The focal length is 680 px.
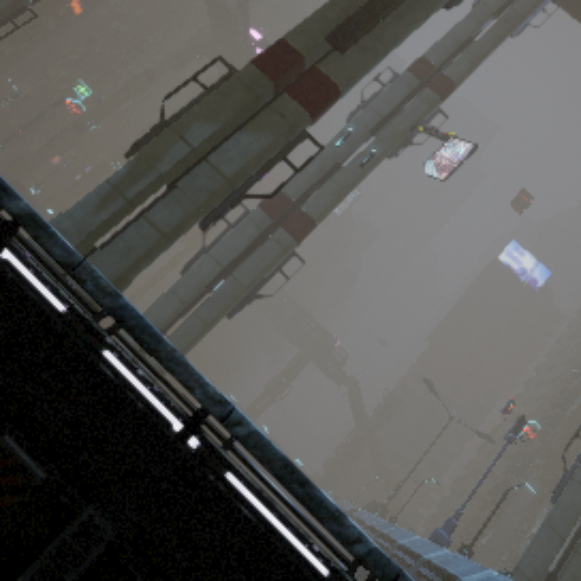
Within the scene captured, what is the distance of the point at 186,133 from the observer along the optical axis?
1631 cm

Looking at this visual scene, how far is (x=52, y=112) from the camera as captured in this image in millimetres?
77726

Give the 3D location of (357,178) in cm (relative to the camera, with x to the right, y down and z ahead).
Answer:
(275, -465, 2758)

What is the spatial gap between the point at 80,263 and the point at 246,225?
75.0 ft

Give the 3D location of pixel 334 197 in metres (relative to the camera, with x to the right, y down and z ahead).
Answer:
(1.79, -3.82, 27.36)

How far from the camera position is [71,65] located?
77.6 metres

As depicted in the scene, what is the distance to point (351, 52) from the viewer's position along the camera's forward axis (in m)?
16.9

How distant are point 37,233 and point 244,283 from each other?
2218 centimetres

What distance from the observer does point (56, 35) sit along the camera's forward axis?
232ft

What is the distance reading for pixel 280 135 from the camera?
1634 centimetres

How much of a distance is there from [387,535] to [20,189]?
44144 millimetres

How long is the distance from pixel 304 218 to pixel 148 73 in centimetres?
5419

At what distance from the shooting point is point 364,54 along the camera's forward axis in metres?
16.9

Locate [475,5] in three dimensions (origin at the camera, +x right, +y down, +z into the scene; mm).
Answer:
(8688, -13615, 29897)

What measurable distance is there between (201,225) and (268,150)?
7.51 feet

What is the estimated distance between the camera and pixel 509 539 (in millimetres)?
65577

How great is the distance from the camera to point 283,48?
16.8m
